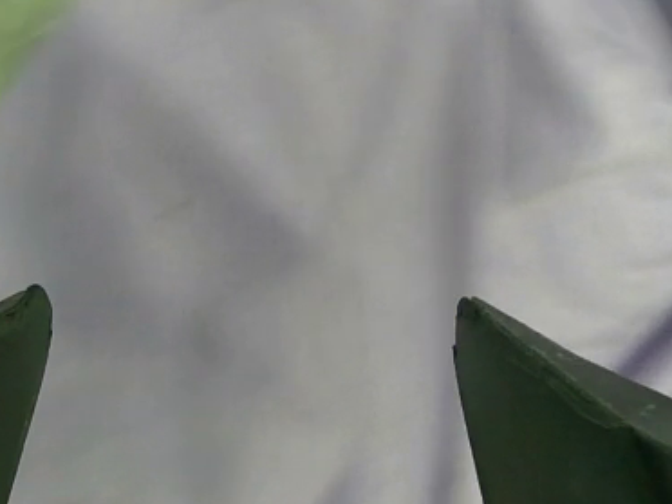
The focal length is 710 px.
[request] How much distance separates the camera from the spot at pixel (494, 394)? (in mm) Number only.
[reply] 125
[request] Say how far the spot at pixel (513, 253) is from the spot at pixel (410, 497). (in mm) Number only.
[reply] 113
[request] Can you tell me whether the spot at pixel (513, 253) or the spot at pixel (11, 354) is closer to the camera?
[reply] spot at pixel (11, 354)
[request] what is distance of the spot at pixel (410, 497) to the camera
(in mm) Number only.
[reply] 307
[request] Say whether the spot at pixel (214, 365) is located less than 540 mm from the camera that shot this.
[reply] Yes
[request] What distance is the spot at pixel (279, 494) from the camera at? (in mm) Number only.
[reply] 276
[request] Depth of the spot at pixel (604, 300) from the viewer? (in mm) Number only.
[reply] 314
